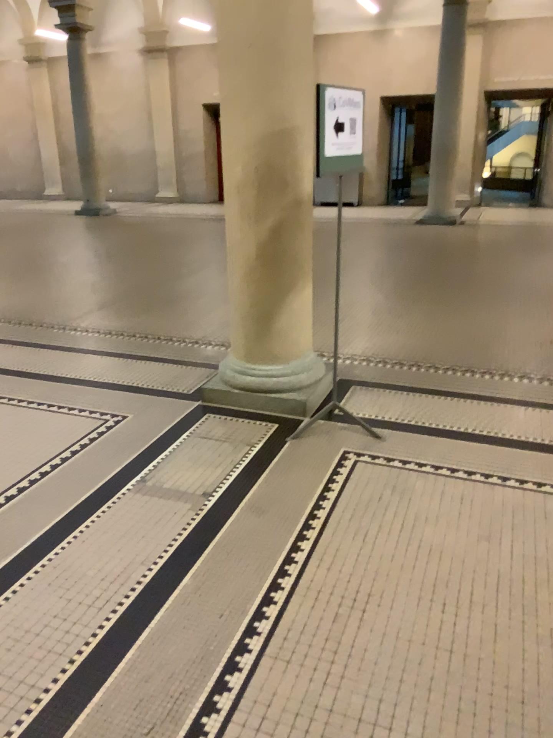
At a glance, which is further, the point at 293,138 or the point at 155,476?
the point at 293,138

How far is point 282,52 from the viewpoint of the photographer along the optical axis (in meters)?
3.21

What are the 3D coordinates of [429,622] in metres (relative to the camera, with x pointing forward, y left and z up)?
(2.11, -0.53, -0.91)

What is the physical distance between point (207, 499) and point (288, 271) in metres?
1.44

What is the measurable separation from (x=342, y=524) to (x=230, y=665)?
2.88 feet

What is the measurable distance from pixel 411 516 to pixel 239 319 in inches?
65.1

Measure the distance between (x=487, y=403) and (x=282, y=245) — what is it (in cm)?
161

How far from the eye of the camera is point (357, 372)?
4.39m

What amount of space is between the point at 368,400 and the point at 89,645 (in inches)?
92.4

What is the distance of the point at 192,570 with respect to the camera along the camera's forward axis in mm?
2377

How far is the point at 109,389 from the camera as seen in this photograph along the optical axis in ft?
13.7

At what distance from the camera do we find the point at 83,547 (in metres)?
2.53

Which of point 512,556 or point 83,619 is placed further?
point 512,556

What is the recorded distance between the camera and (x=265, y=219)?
3518 millimetres

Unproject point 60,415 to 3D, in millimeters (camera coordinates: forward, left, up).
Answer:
(3797, 1339, -338)

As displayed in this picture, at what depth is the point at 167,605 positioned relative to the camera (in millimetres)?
2205

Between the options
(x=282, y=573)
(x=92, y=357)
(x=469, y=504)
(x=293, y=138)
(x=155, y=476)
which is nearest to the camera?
(x=282, y=573)

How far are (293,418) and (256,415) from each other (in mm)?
239

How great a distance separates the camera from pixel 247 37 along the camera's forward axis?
3.23m

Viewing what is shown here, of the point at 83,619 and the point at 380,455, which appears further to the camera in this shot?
the point at 380,455

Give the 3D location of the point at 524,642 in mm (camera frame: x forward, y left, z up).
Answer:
(2025, -827, -937)

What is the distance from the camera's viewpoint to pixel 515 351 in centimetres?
466

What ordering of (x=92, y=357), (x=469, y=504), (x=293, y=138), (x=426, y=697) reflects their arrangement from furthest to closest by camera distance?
1. (x=92, y=357)
2. (x=293, y=138)
3. (x=469, y=504)
4. (x=426, y=697)
